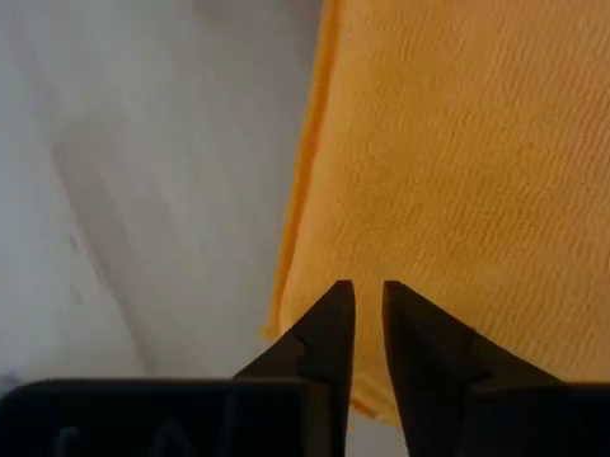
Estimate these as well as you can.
The segment joining the surface at (496, 74) and the surface at (65, 197) has a length of 18.8 cm.
Straight-line distance, the surface at (356, 201) to the surface at (552, 122): 5.9 cm.
The image puts the surface at (216, 56) at a depth of 16.6 cm.
